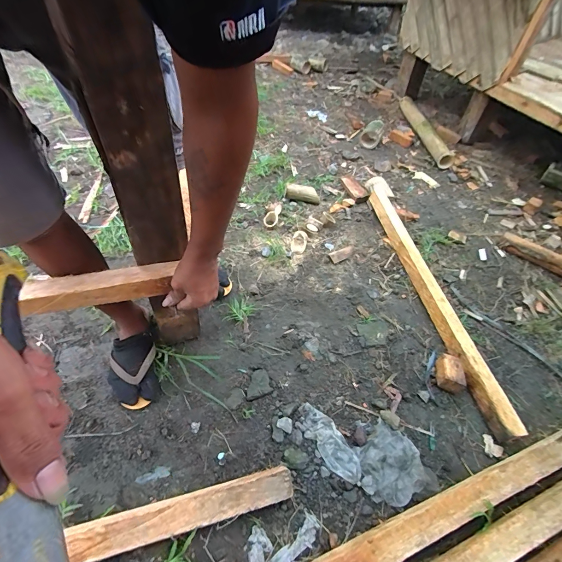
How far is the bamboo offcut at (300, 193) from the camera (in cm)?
120.1
